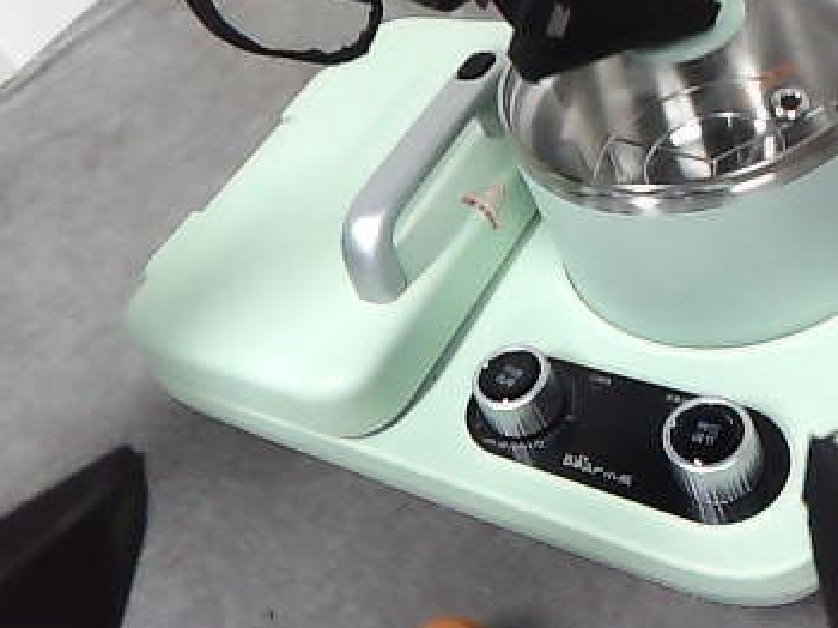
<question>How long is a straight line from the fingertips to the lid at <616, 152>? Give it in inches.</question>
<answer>13.3</answer>
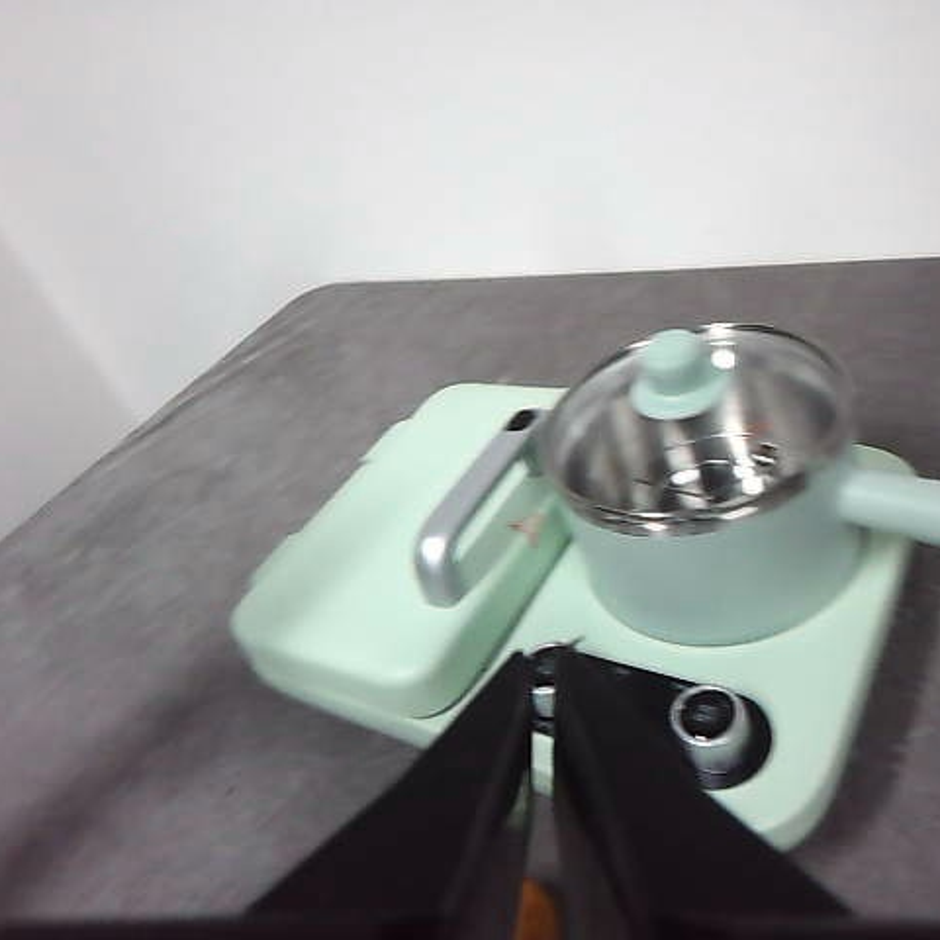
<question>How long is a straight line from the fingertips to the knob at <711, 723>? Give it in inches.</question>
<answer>11.6</answer>
